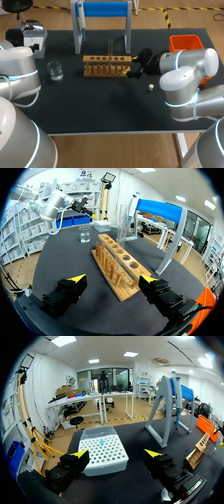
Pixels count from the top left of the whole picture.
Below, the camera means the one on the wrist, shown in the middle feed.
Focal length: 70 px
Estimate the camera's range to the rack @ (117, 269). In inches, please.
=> Approx. 8.9 inches
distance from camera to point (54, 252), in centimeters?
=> Approx. 29.3 centimeters
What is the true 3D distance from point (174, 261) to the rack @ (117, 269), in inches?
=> Approx. 14.1 inches
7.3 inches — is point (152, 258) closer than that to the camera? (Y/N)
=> N
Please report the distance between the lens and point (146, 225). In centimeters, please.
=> Approx. 287.3 centimeters
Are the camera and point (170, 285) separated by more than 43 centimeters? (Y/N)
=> N
